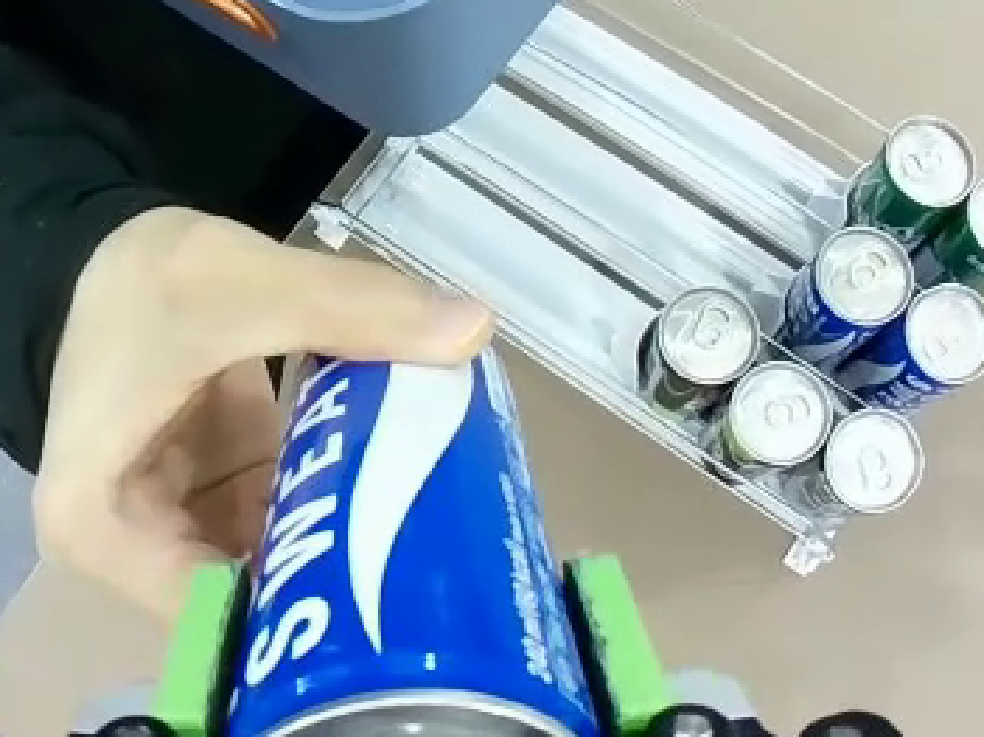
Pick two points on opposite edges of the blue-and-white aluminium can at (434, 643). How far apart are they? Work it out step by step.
Actual size: about 4.2 cm
Edge pixels: (242, 650), (573, 639)
Size in pixels = sqrt((573 - 242)^2 + (650 - 639)^2) = 331 px
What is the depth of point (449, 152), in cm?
66.4
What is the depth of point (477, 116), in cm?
66.7
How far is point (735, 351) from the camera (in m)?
0.487
